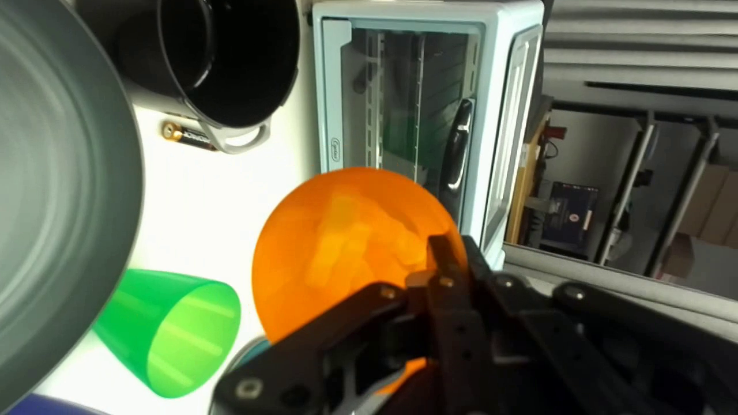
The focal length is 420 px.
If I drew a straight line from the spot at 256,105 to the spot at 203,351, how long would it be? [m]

Best guess: 0.185m.

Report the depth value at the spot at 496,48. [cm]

Roughly 34.9cm from the viewpoint.

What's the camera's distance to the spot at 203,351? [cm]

Its depth is about 31.1cm.

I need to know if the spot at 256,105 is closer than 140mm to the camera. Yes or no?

no

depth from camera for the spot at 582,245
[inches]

Close to 147.9in.

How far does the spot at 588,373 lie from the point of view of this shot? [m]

Around 0.082m.

